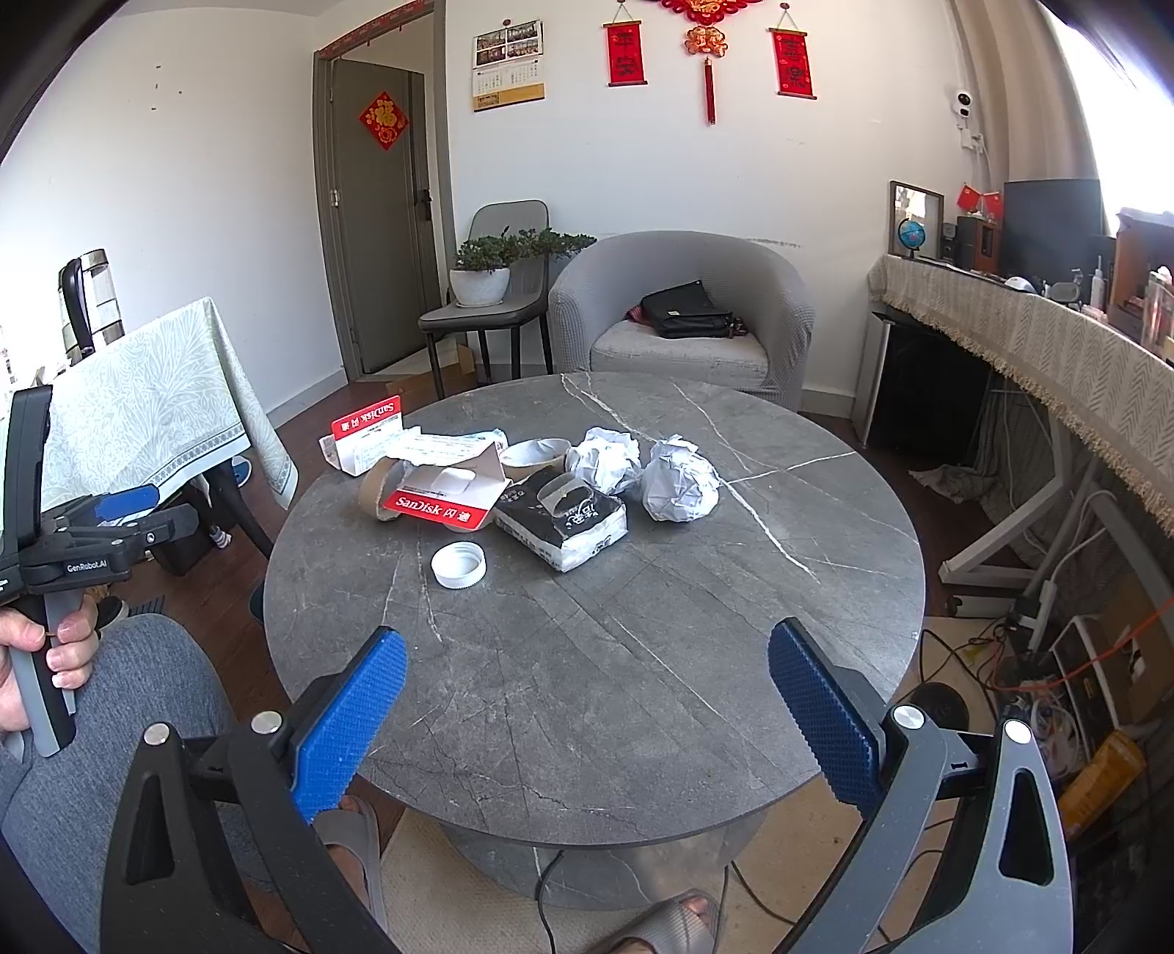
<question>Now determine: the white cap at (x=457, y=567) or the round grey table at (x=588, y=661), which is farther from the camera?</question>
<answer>That's the white cap.</answer>
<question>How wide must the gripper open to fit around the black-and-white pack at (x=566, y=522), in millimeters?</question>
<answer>Probably around 51 mm.</answer>
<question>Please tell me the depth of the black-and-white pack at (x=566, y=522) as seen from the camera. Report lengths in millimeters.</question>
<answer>Maybe 250 mm.</answer>
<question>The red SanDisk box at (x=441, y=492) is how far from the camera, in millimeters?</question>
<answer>I'd estimate 283 mm.</answer>
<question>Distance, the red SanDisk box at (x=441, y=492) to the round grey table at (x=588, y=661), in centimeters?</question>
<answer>approx 14.9 cm</answer>
